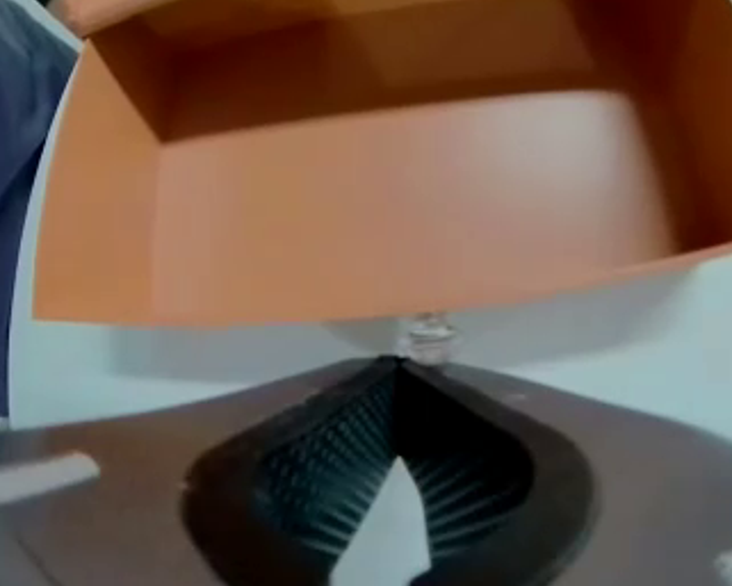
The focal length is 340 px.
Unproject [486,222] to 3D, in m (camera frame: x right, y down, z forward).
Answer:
(0.044, -0.025, 0.119)

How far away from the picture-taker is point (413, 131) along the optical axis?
0.402 ft

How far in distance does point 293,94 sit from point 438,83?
0.210 feet

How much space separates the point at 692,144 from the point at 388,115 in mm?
131

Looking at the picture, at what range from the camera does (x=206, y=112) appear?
0.467 feet

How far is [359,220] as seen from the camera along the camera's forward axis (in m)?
0.129

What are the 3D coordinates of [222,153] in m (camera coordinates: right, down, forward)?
(-0.066, -0.059, 0.141)

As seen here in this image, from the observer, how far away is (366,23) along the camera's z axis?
0.409ft

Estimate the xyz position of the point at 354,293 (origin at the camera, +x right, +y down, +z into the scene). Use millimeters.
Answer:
(-4, 0, 130)

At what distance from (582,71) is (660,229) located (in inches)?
2.89

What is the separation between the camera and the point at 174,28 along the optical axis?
129 mm

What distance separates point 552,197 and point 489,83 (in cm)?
5.4

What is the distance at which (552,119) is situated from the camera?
0.111 meters

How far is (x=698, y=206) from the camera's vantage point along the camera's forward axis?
0.327 feet

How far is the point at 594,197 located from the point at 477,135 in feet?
0.168

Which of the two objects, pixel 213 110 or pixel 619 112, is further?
pixel 213 110

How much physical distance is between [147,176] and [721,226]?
252 millimetres

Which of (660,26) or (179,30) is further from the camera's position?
(179,30)

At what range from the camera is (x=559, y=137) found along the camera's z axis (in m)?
0.111

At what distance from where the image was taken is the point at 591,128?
107 millimetres
